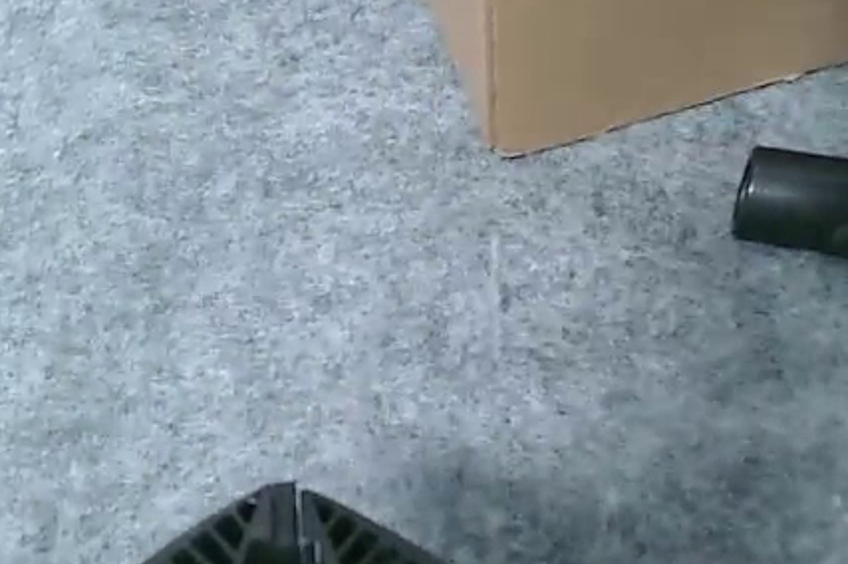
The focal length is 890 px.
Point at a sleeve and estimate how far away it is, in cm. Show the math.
Pixel: (803, 203)
Endpoints: (806, 251), (825, 156)
Size in the image = sqrt((825 - 806)^2 + (251 - 156)^2) = 97 px
Physical size ≈ 1.8 cm
Depth = focal length * physical size / size in the image = 890 * 1.8 / 97 = 16.5 cm
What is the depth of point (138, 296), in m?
0.202
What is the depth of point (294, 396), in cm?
18.6
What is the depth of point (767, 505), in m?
0.162
